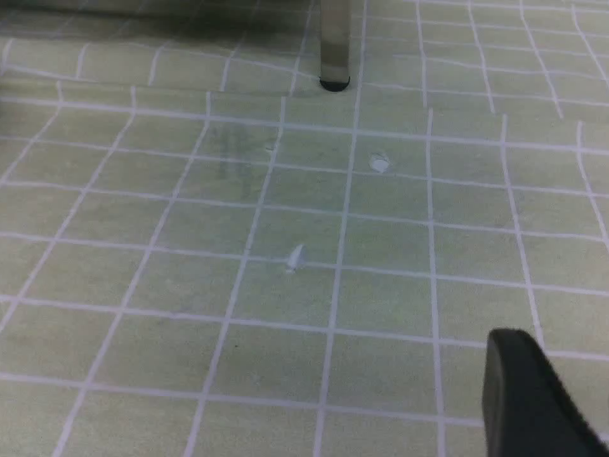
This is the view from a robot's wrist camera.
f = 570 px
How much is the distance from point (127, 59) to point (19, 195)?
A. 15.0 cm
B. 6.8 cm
A.
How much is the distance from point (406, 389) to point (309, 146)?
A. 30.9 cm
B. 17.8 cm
B.
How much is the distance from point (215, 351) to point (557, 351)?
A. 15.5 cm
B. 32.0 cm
A.
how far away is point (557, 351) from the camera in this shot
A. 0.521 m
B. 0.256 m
B.
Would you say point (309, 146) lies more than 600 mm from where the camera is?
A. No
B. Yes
A.
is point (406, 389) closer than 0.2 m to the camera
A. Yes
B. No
B.
